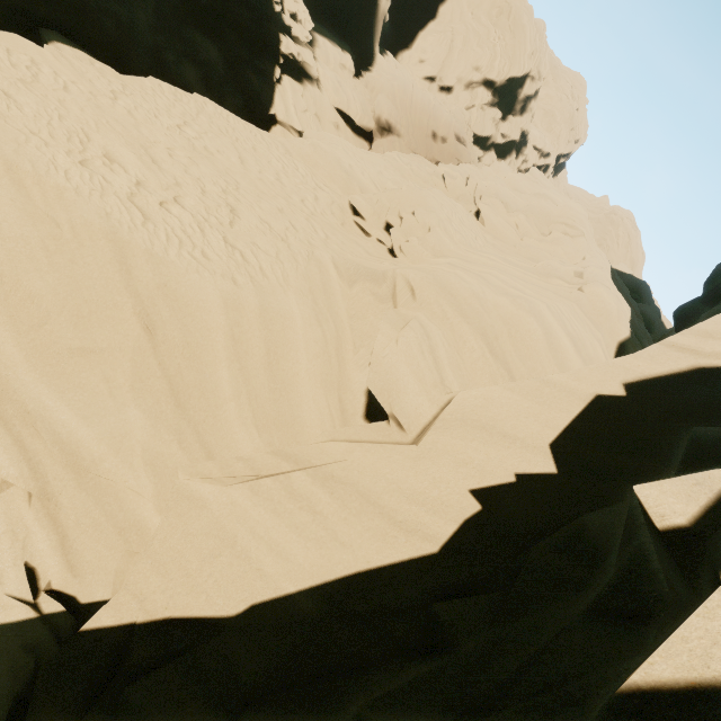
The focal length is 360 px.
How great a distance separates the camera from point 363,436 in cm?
577

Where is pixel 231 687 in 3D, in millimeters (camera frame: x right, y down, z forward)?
(-1120, 2842, 3131)

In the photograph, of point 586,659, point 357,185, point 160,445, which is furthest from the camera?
point 357,185

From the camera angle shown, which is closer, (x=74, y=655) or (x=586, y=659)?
(x=586, y=659)

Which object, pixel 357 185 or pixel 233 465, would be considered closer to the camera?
pixel 233 465

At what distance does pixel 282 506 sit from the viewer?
4.34 m

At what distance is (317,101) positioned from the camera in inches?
875

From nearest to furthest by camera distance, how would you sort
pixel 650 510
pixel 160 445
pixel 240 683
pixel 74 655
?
pixel 650 510 → pixel 240 683 → pixel 74 655 → pixel 160 445

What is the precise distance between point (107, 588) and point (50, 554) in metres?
0.89

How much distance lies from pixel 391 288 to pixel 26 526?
7.31 meters

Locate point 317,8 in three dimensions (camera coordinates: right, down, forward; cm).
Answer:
(-309, -2509, 2569)

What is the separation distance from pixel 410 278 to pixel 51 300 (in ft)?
19.8

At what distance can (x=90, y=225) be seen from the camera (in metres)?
5.44

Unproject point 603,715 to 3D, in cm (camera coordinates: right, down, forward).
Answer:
(80, 117, 118)

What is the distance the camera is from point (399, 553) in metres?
4.04

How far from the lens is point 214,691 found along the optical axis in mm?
3121

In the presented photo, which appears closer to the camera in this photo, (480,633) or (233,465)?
(480,633)

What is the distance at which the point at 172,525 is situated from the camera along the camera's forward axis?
4117 millimetres

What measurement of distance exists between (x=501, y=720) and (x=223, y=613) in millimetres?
2818

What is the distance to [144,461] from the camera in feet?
17.9

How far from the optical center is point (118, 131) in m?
7.58

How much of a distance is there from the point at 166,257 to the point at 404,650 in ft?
20.5

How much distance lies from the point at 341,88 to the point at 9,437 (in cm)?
2772
